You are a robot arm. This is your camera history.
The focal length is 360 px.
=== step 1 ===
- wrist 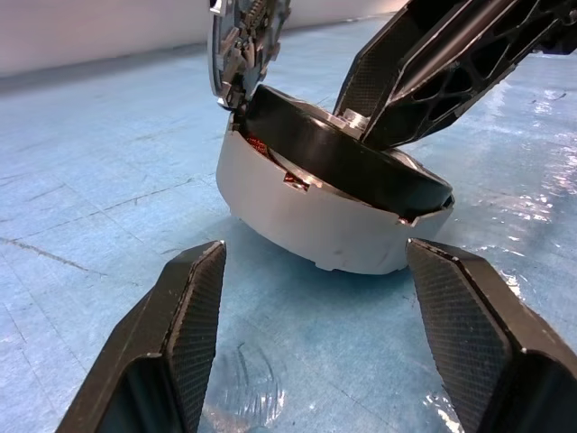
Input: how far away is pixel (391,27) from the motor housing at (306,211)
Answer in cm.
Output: About 8 cm.
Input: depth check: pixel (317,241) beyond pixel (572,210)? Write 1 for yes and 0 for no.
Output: 0
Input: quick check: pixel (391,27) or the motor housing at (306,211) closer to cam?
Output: The motor housing at (306,211).
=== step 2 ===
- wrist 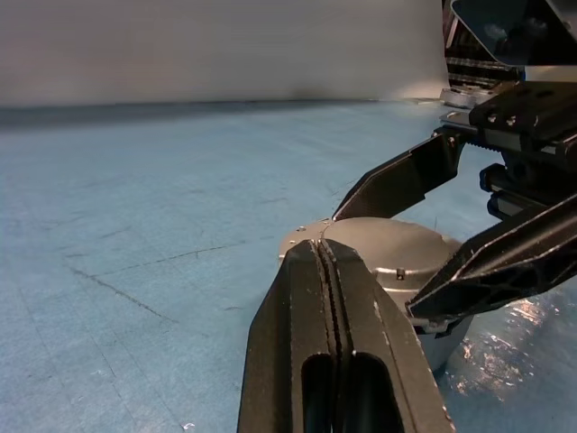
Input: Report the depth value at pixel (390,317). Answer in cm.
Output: About 7 cm.
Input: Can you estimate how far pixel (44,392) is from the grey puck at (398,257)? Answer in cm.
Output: About 14 cm.
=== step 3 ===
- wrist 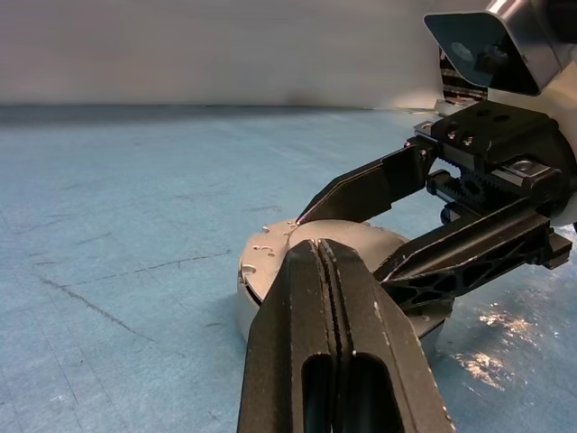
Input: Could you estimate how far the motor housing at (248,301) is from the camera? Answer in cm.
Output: About 14 cm.
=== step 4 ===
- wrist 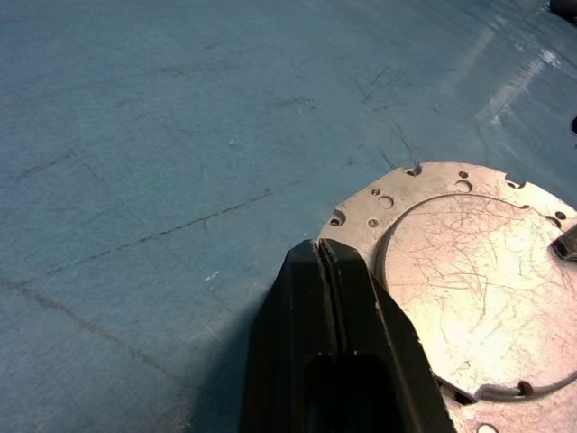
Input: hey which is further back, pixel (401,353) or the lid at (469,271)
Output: The lid at (469,271).
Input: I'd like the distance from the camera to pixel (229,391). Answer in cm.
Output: About 10 cm.
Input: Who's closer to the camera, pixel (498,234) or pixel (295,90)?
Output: Pixel (498,234).
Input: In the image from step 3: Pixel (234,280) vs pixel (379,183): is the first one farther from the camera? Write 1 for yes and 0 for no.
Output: 1
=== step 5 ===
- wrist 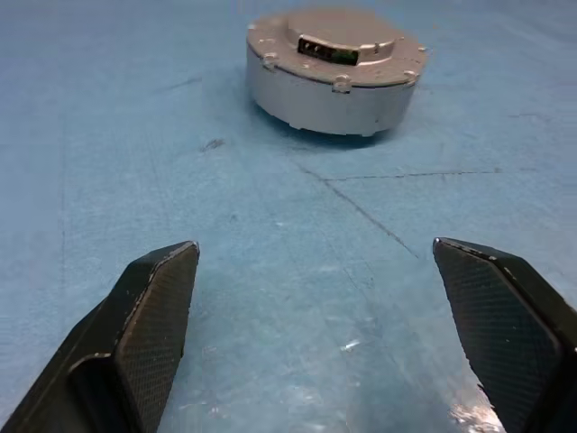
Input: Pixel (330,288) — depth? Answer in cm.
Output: About 12 cm.
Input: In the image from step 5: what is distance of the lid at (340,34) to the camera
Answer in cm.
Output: About 16 cm.
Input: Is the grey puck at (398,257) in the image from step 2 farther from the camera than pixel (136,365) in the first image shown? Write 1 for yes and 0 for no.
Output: 1
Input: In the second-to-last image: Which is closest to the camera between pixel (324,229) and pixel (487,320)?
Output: Pixel (487,320).
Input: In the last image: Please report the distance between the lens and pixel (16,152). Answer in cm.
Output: About 16 cm.
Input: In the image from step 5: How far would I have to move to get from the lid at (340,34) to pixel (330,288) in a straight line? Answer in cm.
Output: About 12 cm.
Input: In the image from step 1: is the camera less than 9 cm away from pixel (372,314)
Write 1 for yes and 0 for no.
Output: 0
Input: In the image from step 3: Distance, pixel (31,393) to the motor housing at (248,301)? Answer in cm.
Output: About 8 cm.
